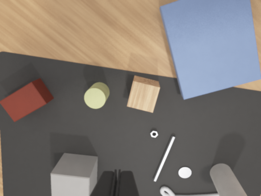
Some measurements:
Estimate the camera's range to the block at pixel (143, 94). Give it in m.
About 0.275 m.
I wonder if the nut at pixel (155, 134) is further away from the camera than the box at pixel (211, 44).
Yep.
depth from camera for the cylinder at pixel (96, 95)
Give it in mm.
About 282 mm.
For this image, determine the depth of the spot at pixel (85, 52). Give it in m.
About 0.300 m.
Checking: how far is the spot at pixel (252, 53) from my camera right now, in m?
About 0.261 m.
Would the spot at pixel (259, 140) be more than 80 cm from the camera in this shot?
Nope.
